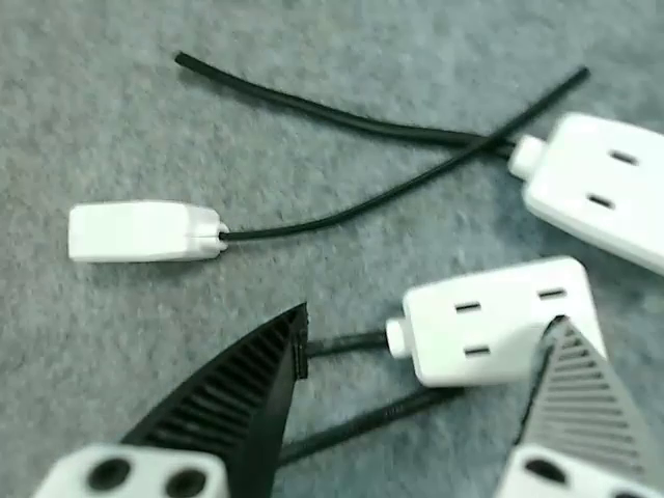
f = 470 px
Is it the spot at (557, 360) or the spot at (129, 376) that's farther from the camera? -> The spot at (129, 376)
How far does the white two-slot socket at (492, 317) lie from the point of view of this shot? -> Approx. 12.6 centimeters
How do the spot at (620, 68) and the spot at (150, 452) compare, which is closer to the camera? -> The spot at (150, 452)
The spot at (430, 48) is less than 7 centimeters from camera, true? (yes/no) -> No
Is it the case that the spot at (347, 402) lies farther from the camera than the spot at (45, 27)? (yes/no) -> No
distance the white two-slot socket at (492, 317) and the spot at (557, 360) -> Approx. 2.7 centimeters
